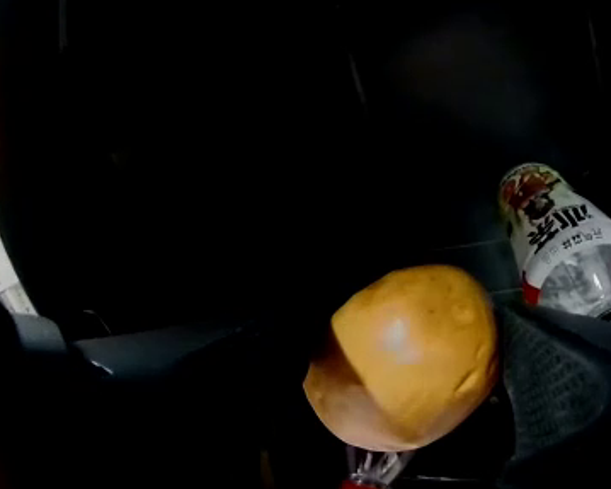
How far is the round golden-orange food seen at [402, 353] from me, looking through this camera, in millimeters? 74 mm
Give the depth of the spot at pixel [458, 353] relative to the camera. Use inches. 2.7 in
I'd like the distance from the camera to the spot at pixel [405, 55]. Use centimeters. 22.0 cm
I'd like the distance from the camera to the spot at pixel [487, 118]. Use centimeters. 20.5 cm
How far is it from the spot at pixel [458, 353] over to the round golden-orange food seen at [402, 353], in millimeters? 17 mm
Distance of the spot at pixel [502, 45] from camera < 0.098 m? no
